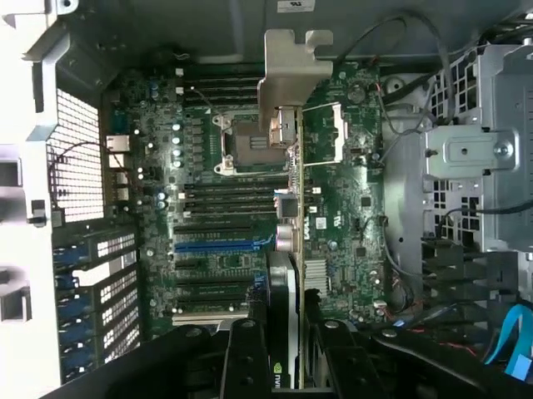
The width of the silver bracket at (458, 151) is 4.7 centimeters.
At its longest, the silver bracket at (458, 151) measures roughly 8.9 centimeters.
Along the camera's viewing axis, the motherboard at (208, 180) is 37.4 centimeters out.
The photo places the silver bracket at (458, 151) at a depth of 29.8 centimeters.
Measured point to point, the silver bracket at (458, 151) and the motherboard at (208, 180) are 25.4 centimeters apart.
